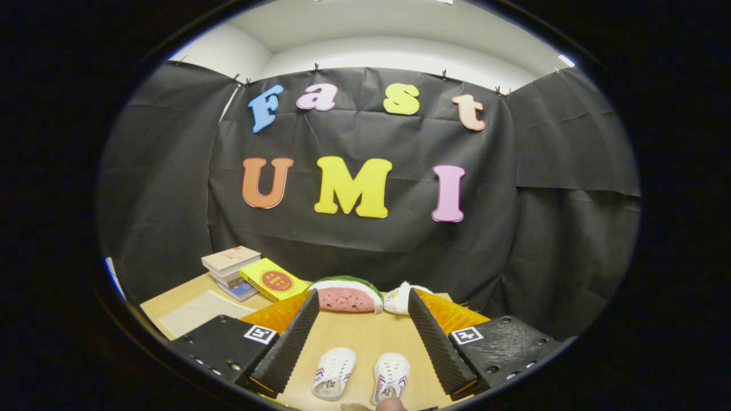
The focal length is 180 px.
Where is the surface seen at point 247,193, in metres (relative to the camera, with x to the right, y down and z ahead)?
(-0.707, -0.099, 0.882)

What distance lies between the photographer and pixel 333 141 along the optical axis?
2.829 feet

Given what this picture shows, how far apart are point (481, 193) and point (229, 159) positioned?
1477 mm

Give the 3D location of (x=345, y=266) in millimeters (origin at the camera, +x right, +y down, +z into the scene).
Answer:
(-123, 326, 857)

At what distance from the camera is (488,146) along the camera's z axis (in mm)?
806

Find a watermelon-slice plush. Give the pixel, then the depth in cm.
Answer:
(349, 295), 56.3 cm

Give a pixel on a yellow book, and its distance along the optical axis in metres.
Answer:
(273,280), 0.598 metres

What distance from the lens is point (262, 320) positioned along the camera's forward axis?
7.7 centimetres

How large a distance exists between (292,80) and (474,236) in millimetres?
1552

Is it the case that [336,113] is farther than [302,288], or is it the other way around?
[336,113]

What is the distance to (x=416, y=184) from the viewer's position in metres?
0.85

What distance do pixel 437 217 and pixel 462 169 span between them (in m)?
0.31

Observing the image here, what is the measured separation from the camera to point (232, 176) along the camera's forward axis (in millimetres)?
866

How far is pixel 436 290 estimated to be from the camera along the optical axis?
841 millimetres

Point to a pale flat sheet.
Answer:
[197, 311]

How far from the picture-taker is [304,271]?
2.846 feet

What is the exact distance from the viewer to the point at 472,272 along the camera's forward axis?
0.82 metres

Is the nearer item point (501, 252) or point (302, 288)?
point (302, 288)

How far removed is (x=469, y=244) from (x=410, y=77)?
1.14m

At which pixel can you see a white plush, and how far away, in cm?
(402, 297), 56.0 cm

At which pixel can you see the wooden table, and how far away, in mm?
(365, 337), 430 mm
